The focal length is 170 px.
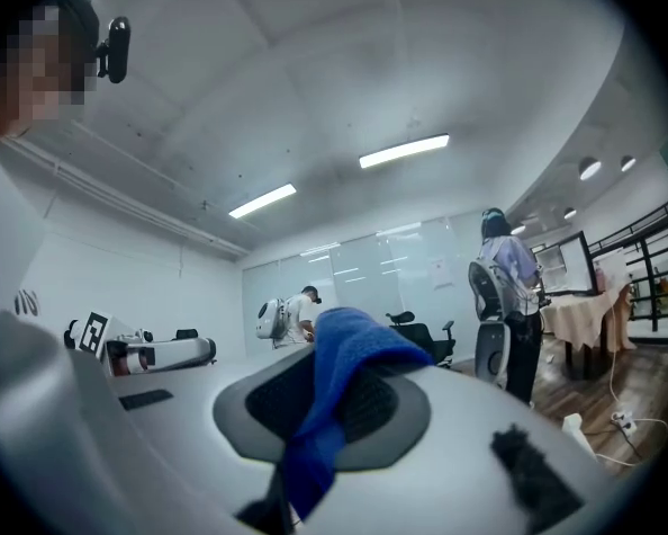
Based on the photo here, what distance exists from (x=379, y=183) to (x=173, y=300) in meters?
4.41

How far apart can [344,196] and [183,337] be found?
3.80 metres

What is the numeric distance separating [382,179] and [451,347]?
311.3 cm

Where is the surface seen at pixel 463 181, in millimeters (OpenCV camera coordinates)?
(2540, -1636, 2612)

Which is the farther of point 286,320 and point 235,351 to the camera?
point 235,351

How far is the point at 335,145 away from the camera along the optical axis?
2467 millimetres

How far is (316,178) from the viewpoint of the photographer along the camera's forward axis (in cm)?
303.1

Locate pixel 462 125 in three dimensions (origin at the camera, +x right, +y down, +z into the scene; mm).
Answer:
(2247, -2411, 1961)

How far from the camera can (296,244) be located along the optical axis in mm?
3382

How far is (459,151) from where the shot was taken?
249.0 cm

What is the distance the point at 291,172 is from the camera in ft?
9.31

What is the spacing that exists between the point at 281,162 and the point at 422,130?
8.199 ft

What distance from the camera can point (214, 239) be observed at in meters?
2.79

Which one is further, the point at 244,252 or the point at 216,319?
the point at 244,252

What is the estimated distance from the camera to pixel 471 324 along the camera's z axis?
2.18m

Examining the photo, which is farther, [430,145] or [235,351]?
[235,351]

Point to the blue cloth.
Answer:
(343, 366)

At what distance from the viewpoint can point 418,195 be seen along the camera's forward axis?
286.6 cm
